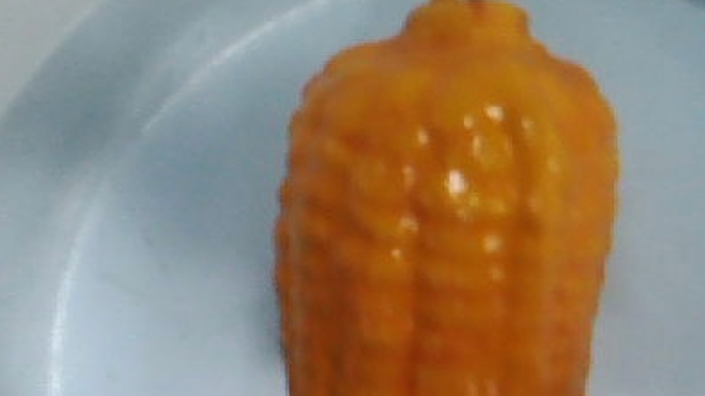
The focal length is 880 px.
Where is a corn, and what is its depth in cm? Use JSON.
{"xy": [445, 220], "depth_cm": 9.9}
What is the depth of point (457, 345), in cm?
10.3
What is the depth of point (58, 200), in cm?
15.1
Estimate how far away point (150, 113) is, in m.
0.149
